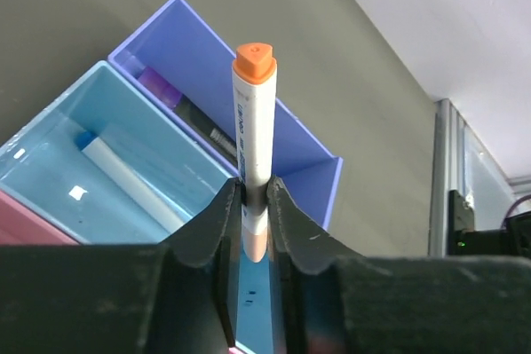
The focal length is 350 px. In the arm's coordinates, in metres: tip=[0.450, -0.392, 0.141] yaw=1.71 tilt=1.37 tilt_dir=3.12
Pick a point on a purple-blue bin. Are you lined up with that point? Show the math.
Purple-blue bin: at (174, 43)
Spot straight below the gripper: (152, 228)
Offset right in the picture ≈ -0.018 m, after correcting for the viewing angle (in raw pixels, the point is right of the landing spot)
Offset up in the picture ≈ 0.117 m
Picture right, in the arm's axes = (cos(yaw), sin(yaw)) = (cos(1.71), sin(1.71)) = (-0.139, 0.990)
Picture up, in the arm's axes = (-sin(yaw), cos(yaw)) = (-0.990, -0.139)
Move = offset right · picture right + offset up · picture up = -0.018 · (-0.139, 0.990) + 0.117 · (-0.990, -0.139) = (-0.113, -0.034) m
Goal = tip + move = (0.450, -0.392) + (-0.113, -0.034) = (0.337, -0.426) m
Length of the move = √((-0.113)² + (-0.034)²) = 0.118 m
Lined up (within 0.02 m)? 0.118 ≥ 0.02, so no
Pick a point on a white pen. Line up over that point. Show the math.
White pen: at (256, 63)
Spot straight below the gripper: (152, 228)
Offset right in the picture ≈ -0.041 m, after correcting for the viewing angle (in raw pixels, the point is right of the landing spot)
Offset up in the picture ≈ 0.012 m
Picture right, in the arm's axes = (cos(yaw), sin(yaw)) = (cos(1.71), sin(1.71)) = (-0.139, 0.990)
Picture up, in the arm's axes = (-sin(yaw), cos(yaw)) = (-0.990, -0.139)
Move = offset right · picture right + offset up · picture up = -0.041 · (-0.139, 0.990) + 0.012 · (-0.990, -0.139) = (-0.006, -0.042) m
Goal = tip + move = (0.450, -0.392) + (-0.006, -0.042) = (0.444, -0.434) m
Length of the move = √((-0.006)² + (-0.042)²) = 0.042 m
Lined up before moving (within 0.02 m)? 0.042 ≥ 0.02, so no
